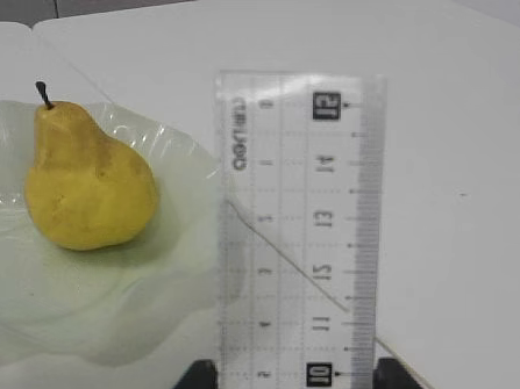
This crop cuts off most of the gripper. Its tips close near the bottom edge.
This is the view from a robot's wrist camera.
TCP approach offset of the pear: 8in.
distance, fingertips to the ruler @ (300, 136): 2in.
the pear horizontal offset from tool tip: 4in to the left.
